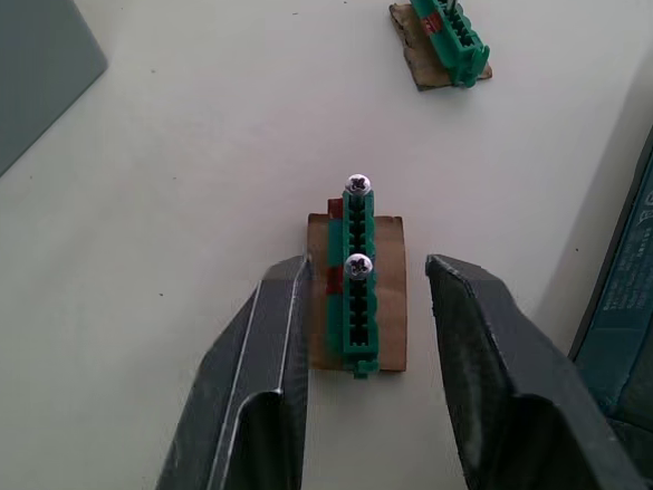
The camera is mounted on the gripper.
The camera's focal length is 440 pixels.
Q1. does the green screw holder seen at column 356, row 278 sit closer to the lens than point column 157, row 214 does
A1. Yes

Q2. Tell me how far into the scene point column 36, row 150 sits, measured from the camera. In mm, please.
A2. Around 142 mm

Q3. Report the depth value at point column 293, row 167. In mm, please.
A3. Around 136 mm

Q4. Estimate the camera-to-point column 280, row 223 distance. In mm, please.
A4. Around 128 mm

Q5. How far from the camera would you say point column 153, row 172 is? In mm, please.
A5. Around 136 mm

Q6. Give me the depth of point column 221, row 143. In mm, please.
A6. Around 140 mm

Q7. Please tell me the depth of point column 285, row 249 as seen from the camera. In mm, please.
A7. Around 124 mm

